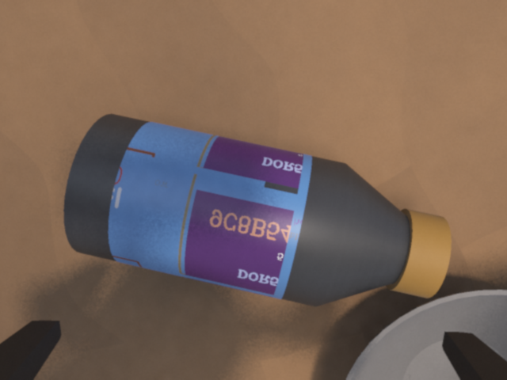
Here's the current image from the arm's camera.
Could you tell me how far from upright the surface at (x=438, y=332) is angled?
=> 56°
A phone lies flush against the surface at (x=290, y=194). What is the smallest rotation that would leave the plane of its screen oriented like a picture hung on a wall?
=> 57°
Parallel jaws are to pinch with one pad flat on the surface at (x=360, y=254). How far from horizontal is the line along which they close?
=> 61°
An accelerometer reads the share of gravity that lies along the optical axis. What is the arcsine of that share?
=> 81°
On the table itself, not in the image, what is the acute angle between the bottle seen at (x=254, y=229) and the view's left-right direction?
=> 12°
